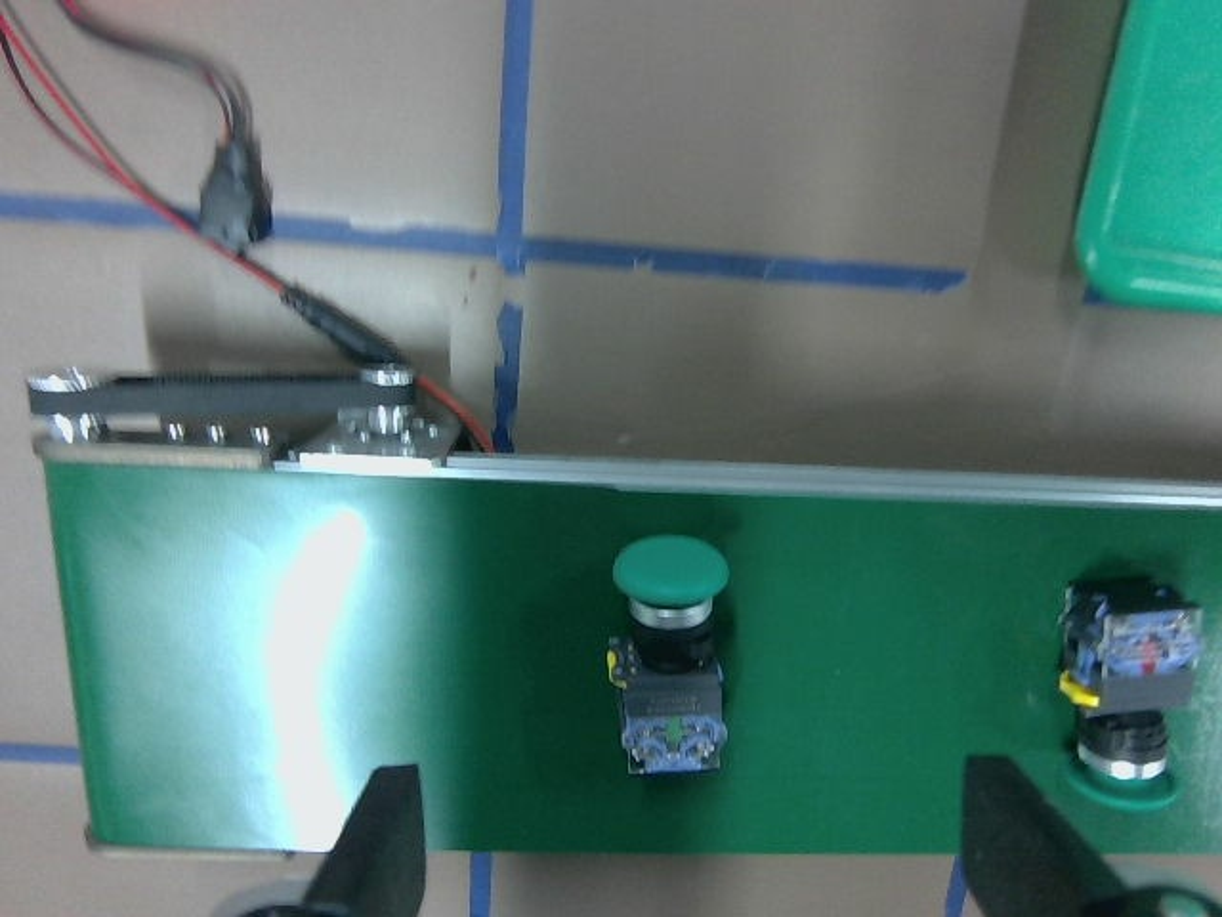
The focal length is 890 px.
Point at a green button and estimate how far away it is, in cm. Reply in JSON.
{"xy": [669, 572], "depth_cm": 30.3}
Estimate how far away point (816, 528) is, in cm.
30.6
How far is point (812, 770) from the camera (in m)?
0.332
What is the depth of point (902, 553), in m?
0.310
